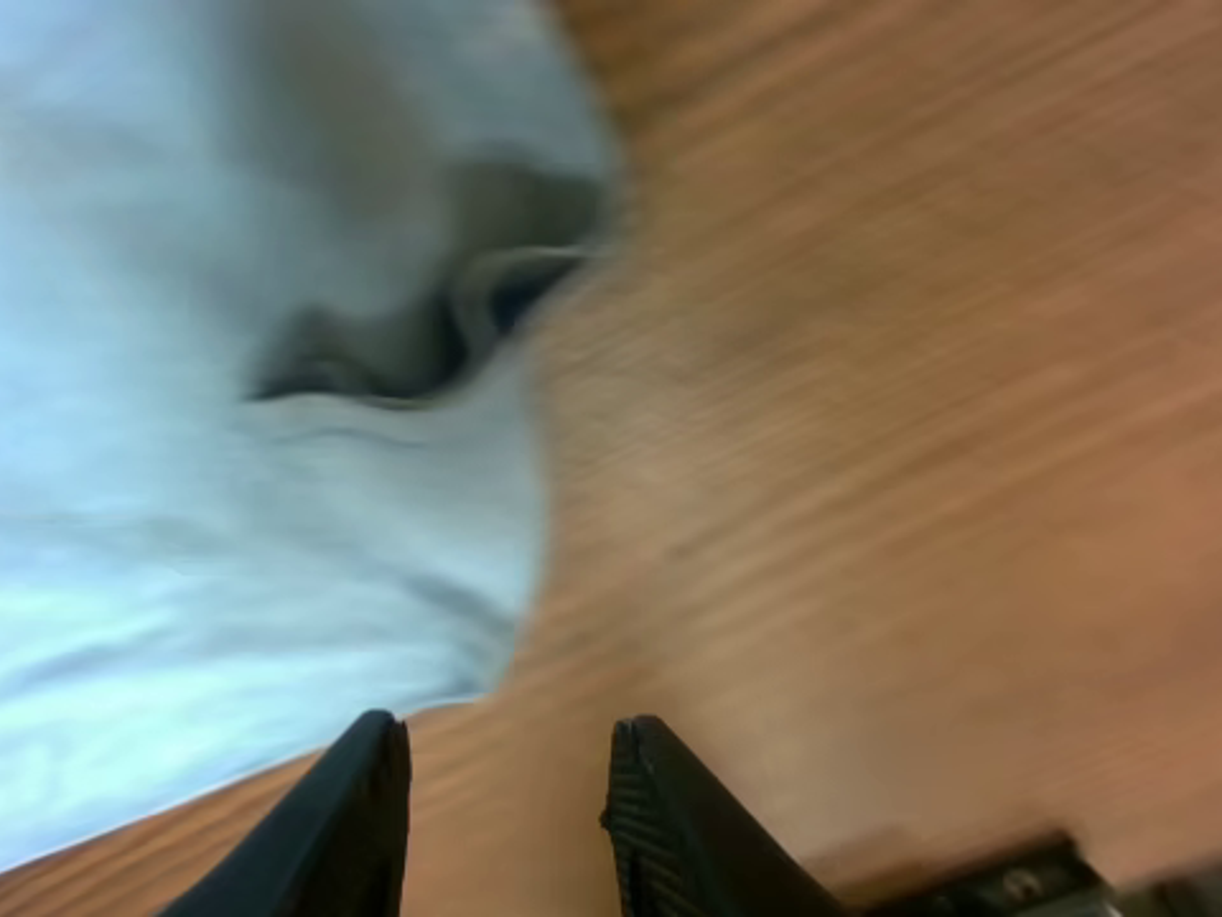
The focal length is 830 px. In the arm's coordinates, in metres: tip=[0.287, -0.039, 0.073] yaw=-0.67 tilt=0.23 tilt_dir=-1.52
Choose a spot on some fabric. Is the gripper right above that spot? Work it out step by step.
Fabric: at (138, 250)
Going straight down, the gripper lands at: (446, 402)
Gap right in the image ~ -0.050 m
Gap up in the image ~ 0.033 m
Image right, in the arm's axes = (cos(yaw), sin(yaw)) = (cos(-0.67), sin(-0.67)) = (0.784, -0.621)
Image up, in the arm's axes = (-sin(yaw), cos(yaw)) = (0.621, 0.784)
Move = gap right * image right + gap up * image up = -0.050 * (0.784, -0.621) + 0.033 * (0.621, 0.784) = (-0.019, 0.057) m
New position = tip + move = (0.287, -0.039) + (-0.019, 0.057) = (0.268, 0.018) m
Length of the move = sqrt((-0.019)**2 + 0.057**2) = 0.060 m
Lined up (within 0.02 m)? 0.060 >= 0.02, so no
